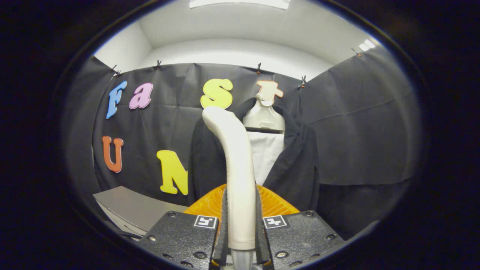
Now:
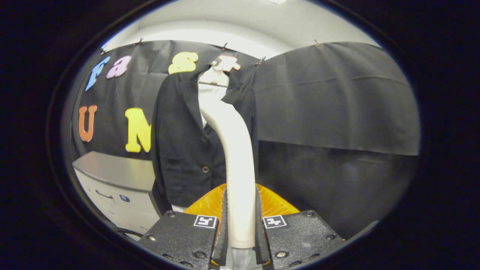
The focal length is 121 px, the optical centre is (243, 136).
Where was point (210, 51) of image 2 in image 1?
[244, 76]
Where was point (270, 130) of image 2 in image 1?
[330, 172]
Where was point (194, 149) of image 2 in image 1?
hidden
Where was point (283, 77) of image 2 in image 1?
[337, 102]
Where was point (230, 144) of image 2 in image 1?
moved
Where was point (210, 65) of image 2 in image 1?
[256, 99]
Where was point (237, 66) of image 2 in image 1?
[280, 93]
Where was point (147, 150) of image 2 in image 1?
[184, 193]
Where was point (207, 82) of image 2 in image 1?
[257, 127]
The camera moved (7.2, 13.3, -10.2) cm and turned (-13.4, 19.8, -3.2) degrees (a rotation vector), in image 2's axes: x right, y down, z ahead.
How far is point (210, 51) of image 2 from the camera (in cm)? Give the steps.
Match in image 1: (244, 76)
Lens distortion: too large to triangulate
Estimated depth ≈ 66.3 cm
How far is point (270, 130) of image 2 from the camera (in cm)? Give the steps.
Match in image 1: (330, 172)
Lens distortion: too large to triangulate
Estimated depth ≈ 68.0 cm
